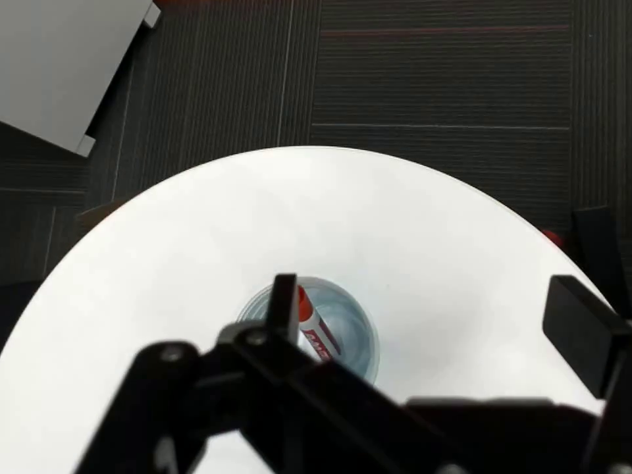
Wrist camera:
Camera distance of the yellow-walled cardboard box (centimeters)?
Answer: I'd need a view that shows the yellow-walled cardboard box, and this one doesn't.
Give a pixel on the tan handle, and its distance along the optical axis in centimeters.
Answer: This photo doesn't show any tan handle.
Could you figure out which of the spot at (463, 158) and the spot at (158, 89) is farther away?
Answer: the spot at (158, 89)
